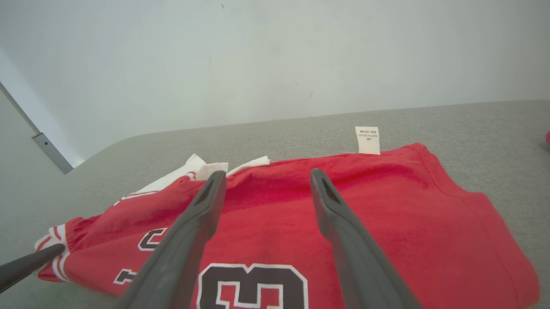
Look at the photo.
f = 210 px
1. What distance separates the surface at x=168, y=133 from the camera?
~20in.
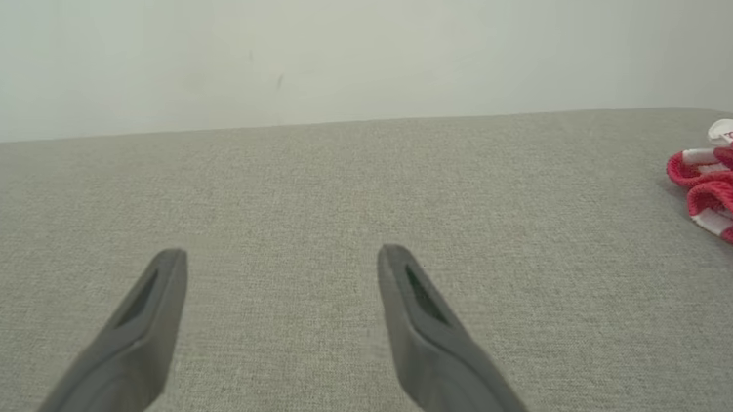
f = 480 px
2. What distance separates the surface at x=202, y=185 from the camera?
~14in.
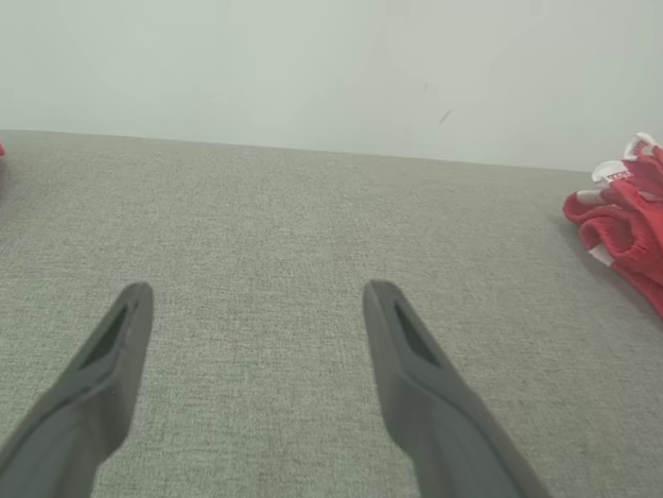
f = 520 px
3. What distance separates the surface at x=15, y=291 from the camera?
~10in.
